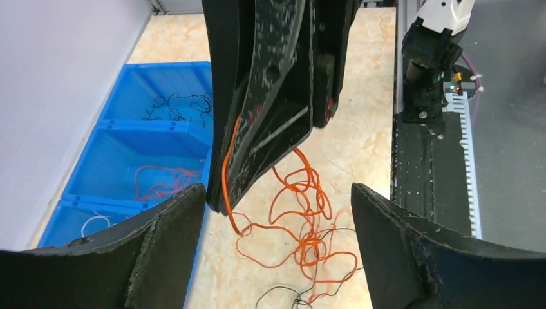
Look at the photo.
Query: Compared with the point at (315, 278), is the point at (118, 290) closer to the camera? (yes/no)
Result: yes
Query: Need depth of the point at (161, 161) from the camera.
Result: 60.5 centimeters
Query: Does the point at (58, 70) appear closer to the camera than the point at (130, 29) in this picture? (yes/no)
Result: yes
